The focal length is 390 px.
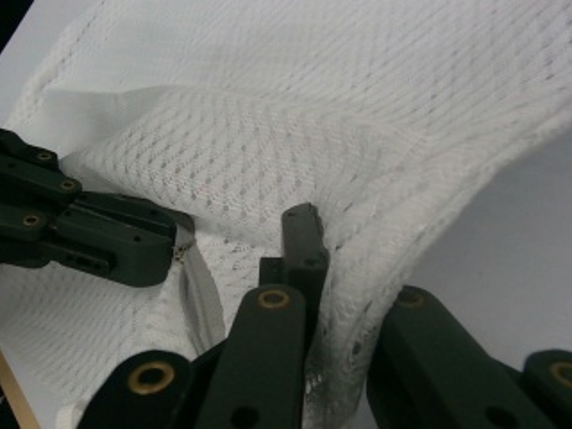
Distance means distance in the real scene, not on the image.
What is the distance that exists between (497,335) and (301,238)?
71mm

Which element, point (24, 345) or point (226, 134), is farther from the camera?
point (24, 345)

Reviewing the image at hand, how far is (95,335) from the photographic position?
0.185 m

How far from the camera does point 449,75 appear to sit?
0.408 ft

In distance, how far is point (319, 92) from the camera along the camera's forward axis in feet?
0.549

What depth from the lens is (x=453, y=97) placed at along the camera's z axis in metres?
0.118

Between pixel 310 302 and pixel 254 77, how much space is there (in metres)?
0.147

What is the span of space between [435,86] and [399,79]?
1.8cm

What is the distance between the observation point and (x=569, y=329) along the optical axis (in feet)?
0.350

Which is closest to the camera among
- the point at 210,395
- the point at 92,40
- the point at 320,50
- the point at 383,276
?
the point at 210,395

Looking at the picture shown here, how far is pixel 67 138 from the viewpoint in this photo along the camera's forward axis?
10.66 inches

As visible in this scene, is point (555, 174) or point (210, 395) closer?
point (210, 395)

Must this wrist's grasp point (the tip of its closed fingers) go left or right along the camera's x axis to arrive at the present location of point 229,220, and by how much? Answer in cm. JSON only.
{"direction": "left", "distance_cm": 3.0}

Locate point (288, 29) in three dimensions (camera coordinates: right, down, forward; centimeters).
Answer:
(0.1, -9.5, 19.9)

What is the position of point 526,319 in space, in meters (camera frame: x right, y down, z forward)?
(0.070, 0.030, 0.112)

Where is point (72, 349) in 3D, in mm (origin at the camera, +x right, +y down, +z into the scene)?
(-106, 67, 191)

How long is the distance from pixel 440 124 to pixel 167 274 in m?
0.120

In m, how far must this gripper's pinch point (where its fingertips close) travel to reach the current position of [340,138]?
0.040

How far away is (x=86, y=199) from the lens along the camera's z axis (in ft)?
0.544

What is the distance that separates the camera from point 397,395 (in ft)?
0.202

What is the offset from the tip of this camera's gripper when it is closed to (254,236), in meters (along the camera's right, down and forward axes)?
(-0.020, 0.002, 0.038)

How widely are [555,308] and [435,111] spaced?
0.218ft

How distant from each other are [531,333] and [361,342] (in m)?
0.069

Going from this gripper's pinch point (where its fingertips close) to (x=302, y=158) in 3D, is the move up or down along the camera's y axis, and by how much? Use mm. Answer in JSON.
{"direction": "up", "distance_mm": 27}

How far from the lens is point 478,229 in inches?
5.04

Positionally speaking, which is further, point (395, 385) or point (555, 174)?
point (555, 174)

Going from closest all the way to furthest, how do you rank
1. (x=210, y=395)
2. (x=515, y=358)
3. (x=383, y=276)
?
(x=210, y=395) → (x=383, y=276) → (x=515, y=358)
